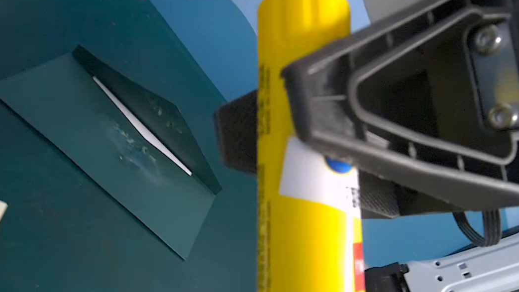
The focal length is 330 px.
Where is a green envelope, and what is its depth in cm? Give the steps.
Position in the image: (56, 96)
Opposite edges: (86, 173), (155, 94)
Size in the image = sqrt((155 - 86)^2 + (173 - 94)^2) = 105 px
True size ≈ 10.9 cm
Depth = focal length * true size / size in the image = 330 * 10.9 / 105 = 34.3 cm
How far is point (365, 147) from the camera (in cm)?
7.4
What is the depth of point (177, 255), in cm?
33.7
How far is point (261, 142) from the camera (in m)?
0.080
